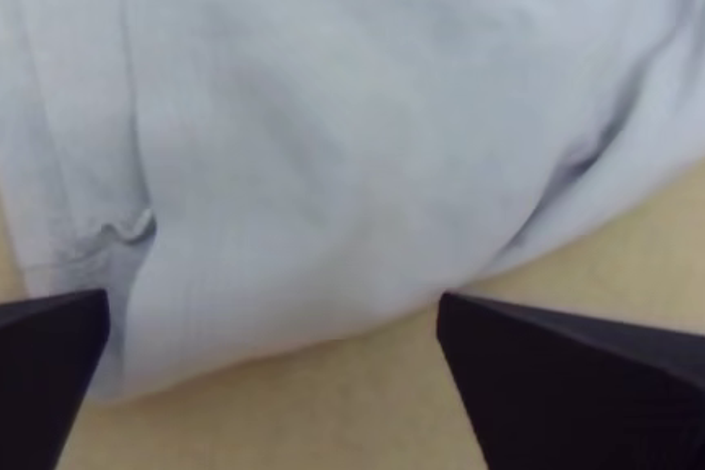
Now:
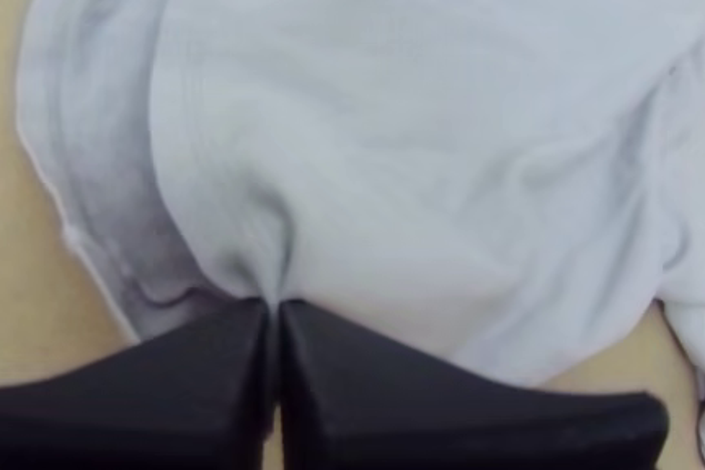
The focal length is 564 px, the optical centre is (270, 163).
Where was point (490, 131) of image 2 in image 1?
out of view
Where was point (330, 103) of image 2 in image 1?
out of view
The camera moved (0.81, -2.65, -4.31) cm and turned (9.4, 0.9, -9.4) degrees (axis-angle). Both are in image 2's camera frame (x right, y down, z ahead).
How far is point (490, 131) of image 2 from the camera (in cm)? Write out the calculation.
In image 1: out of view, so can't triangulate
Depth ~ 25.2 cm
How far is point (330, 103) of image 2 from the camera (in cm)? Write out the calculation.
In image 1: out of view, so can't triangulate
Depth ~ 23.1 cm
